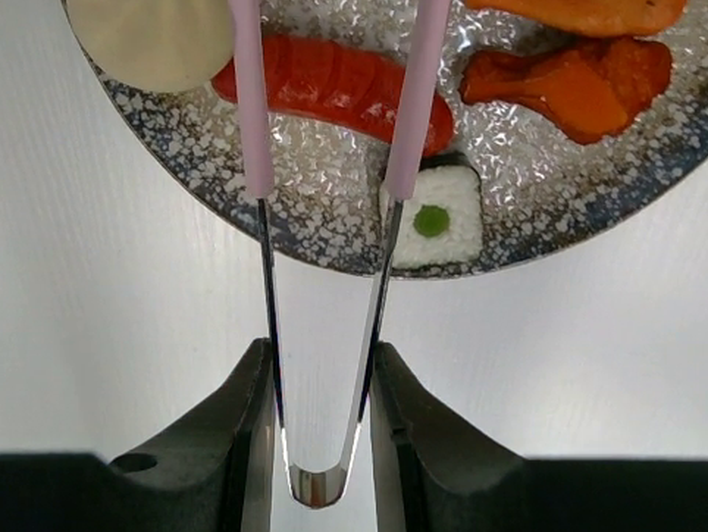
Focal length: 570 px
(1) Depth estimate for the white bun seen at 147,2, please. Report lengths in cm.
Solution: 17.0 cm
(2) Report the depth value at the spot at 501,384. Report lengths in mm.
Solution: 323 mm
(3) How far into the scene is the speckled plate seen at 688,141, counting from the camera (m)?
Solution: 0.232 m
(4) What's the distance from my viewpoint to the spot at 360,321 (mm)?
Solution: 299 mm
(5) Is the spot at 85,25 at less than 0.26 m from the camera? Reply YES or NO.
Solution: YES
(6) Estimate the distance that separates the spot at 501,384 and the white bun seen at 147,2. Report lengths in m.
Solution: 0.256 m
